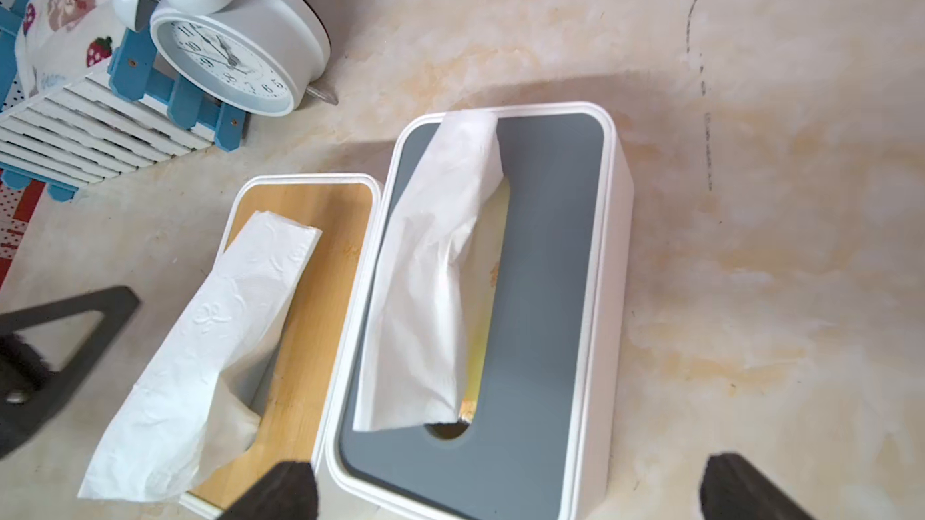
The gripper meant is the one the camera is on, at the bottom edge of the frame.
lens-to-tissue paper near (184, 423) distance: 19.4 centimeters
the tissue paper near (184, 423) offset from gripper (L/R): Left by 13.8 centimeters
